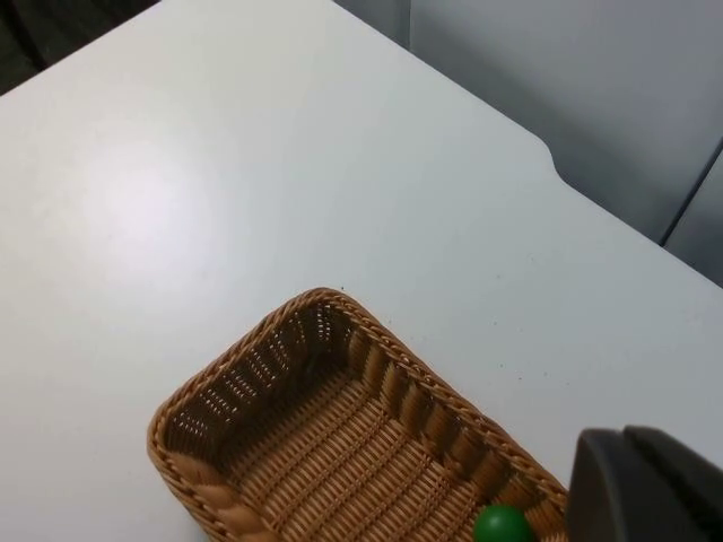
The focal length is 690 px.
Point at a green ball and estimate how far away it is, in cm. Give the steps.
Pixel: (501, 524)
Opposite edges: (475, 523), (528, 523)
Span in the image = 528 - 475 = 53 px
Actual span ≈ 3.7 cm
Distance from the camera = focal length × actual span / span in the image = 690 × 3.7 / 53 = 48.2 cm
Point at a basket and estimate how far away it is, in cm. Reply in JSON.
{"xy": [318, 434], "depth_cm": 56.0}
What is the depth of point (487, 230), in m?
0.670
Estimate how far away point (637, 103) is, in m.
0.667
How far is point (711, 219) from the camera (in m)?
0.681
